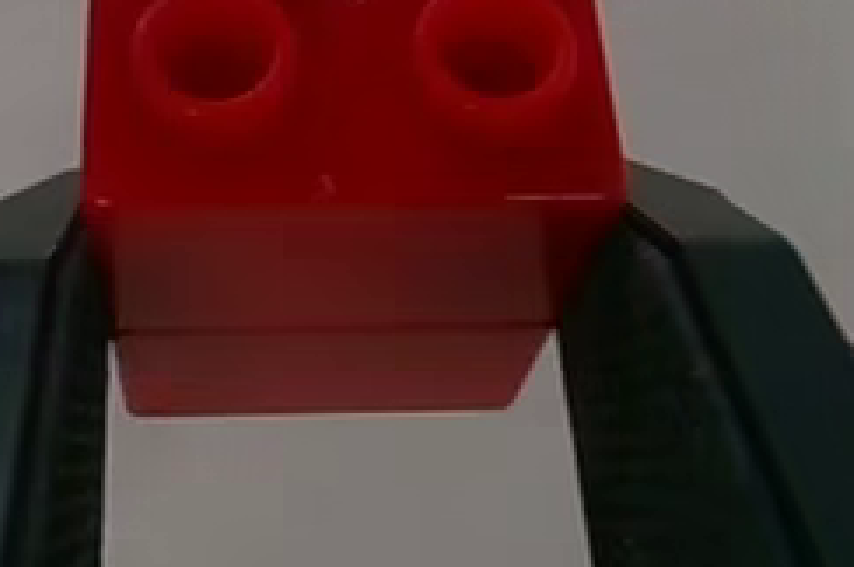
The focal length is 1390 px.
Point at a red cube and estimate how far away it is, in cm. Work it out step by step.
Position in the image: (358, 169)
Edge pixels: (84, 100), (609, 93)
Apparent span = sqrt((609 - 84)^2 + (100 - 93)^2) = 525 px
Actual span ≈ 3.2 cm
Depth = focal length * actual span / apparent span = 1390 * 3.2 / 525 = 8.5 cm
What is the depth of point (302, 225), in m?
0.081
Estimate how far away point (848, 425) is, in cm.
6.4
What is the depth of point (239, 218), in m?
0.081
